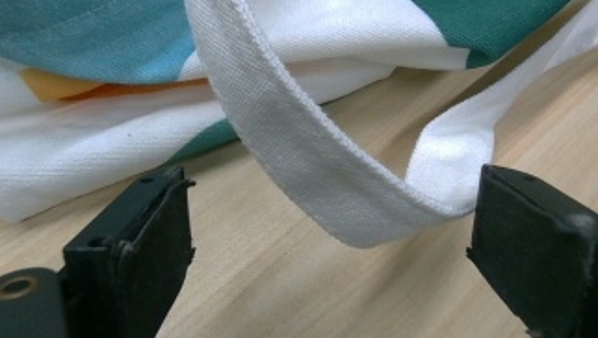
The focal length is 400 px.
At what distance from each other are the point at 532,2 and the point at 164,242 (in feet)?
0.417

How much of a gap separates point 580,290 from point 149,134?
126 mm

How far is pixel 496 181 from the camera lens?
82mm

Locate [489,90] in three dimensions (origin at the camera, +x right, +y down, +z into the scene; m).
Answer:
(0.068, -0.028, 0.143)

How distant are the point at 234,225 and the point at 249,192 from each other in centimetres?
1.4

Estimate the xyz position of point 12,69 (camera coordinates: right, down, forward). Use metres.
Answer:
(-0.097, -0.034, 0.135)

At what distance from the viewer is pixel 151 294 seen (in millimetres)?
76

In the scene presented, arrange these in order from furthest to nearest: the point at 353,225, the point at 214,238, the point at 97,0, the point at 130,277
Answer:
the point at 214,238
the point at 97,0
the point at 353,225
the point at 130,277

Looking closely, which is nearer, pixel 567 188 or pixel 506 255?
pixel 506 255

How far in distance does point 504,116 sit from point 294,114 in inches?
4.57

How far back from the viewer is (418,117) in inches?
6.40

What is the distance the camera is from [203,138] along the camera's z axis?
0.144 meters

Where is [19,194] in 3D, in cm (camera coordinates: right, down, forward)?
(-9.2, 0.8, 13.3)

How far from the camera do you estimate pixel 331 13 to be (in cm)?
13.0

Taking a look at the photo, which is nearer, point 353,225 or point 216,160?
point 353,225

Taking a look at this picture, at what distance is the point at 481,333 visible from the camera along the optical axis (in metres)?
0.122

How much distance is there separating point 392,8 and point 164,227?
0.095 metres

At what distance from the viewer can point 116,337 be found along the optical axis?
6.7 centimetres

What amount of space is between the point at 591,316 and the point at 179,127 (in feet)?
0.404

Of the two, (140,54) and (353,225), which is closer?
(353,225)

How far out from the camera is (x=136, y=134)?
0.138 m

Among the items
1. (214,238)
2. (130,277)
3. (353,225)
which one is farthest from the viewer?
(214,238)

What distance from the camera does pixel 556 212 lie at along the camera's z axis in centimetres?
6.8
